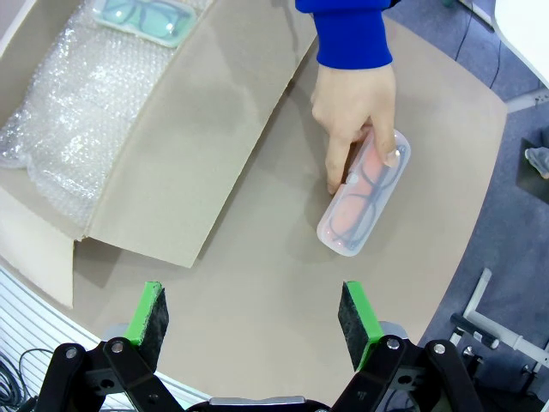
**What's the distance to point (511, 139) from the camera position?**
Around 1327 millimeters.

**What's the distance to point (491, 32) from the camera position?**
Around 1303 millimeters.

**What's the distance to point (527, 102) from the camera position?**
Around 633 millimeters.

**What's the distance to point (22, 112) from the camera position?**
Around 329 millimeters.

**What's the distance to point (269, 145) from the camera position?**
Around 370 millimeters.

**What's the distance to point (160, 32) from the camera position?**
Around 329 millimeters.

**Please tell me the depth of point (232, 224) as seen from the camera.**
Around 372 millimeters.

